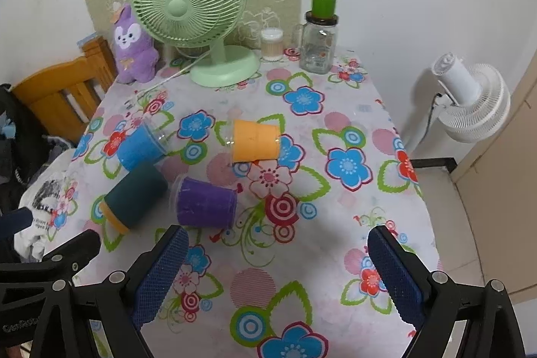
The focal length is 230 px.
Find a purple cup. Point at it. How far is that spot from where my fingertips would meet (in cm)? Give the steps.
Where the fingertips would meet: at (279, 227), depth ~ 12.9 cm
Purple cup: at (206, 203), depth ~ 27.2 cm
Ahead = object depth - fingertip depth = 27.2 - 12.9 = 14.3 cm
Right of the fingertips ~ -8.8 cm
Down from the fingertips ~ 1.2 cm
Straight-line distance = sqrt(ahead**2 + right**2 + down**2) = sqrt(14.3**2 + (-8.8)**2 + 1.2**2) = 16.8 cm
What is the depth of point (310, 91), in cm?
48.0
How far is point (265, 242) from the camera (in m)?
0.303
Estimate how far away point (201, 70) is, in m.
0.502
